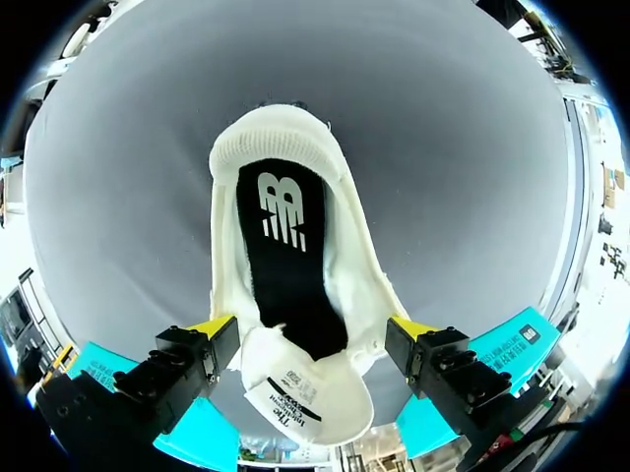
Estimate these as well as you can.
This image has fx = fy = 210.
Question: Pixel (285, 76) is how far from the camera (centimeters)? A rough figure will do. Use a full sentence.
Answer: Pixel (285, 76) appears at a camera distance of 14 centimeters.

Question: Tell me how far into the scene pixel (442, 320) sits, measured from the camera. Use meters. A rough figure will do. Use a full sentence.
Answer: The range from the camera to pixel (442, 320) is 0.24 meters.

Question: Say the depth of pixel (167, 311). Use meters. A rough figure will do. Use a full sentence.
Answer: Pixel (167, 311) lies at roughly 0.20 meters from the camera.

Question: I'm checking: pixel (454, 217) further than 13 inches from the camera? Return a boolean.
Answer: false

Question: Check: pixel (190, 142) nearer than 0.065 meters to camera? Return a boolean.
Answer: false

